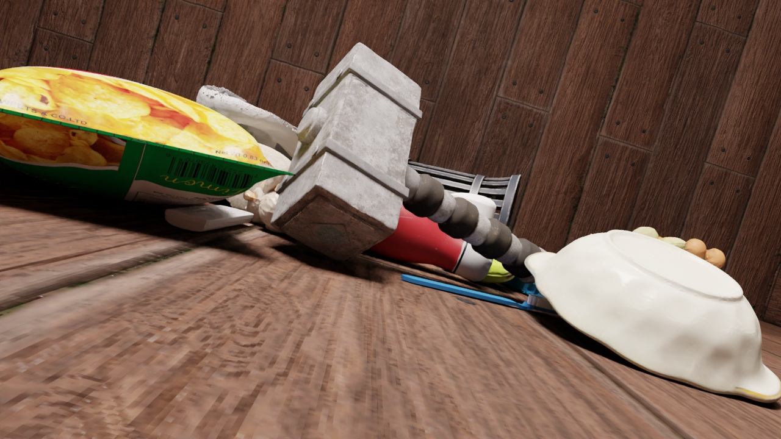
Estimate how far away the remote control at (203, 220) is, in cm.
46.1
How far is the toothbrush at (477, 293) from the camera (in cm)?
51.1
